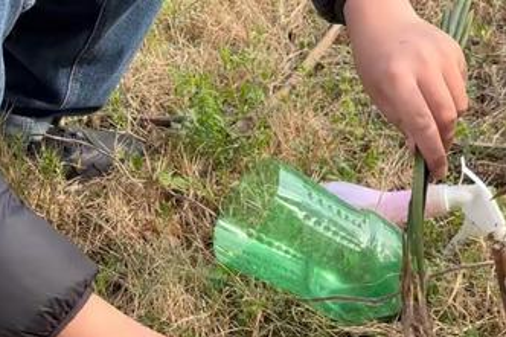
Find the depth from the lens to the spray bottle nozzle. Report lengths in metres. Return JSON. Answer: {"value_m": 1.48}
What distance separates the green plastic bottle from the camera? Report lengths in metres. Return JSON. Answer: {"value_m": 1.51}
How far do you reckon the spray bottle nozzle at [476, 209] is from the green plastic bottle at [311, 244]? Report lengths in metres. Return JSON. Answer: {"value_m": 0.16}
